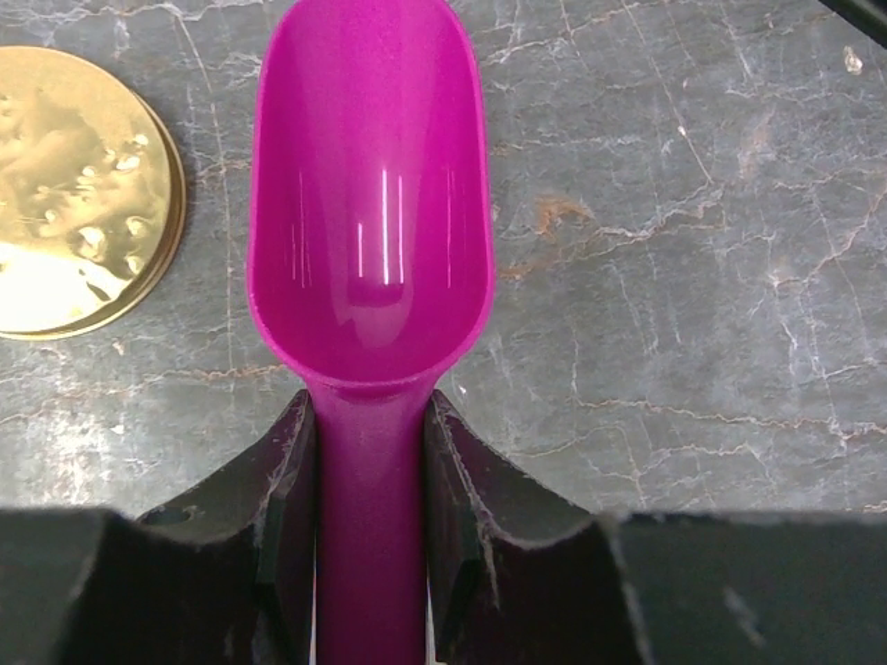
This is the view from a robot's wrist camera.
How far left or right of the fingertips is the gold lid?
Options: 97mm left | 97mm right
97mm left
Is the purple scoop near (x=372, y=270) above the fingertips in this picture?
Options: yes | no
yes
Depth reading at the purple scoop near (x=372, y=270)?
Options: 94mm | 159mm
159mm
